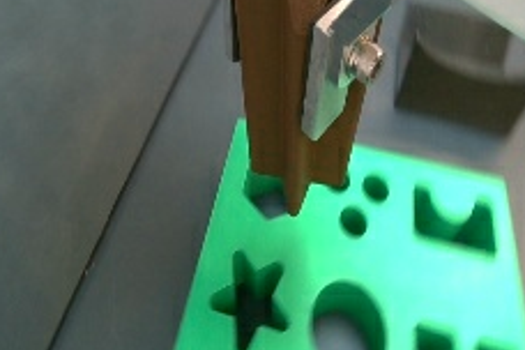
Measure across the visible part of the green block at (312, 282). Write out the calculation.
True size: about 23.3 cm
Edge pixels: (194, 282), (519, 282)
Size in pixels = 519 - 194 = 325 px
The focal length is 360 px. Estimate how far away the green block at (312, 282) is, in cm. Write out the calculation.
Depth = focal length * true size / size in pixels = 360 * 23.3 / 325 = 25.8 cm
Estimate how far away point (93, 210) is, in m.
0.324
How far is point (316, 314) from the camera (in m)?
0.281
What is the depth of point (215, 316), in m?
0.249
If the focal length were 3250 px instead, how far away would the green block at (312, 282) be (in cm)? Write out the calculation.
Depth = focal length * true size / size in pixels = 3250 * 23.3 / 325 = 233.0 cm
